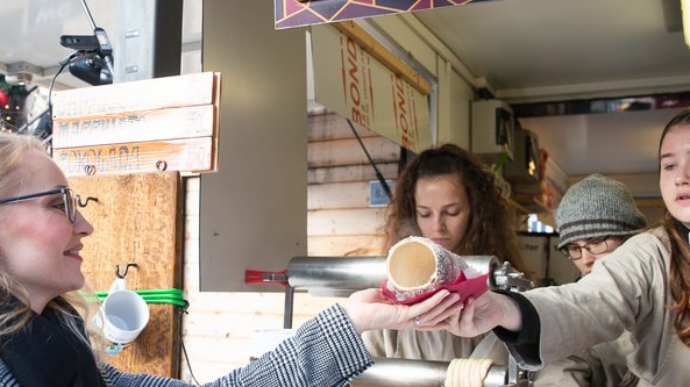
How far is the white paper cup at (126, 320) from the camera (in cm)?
196.1
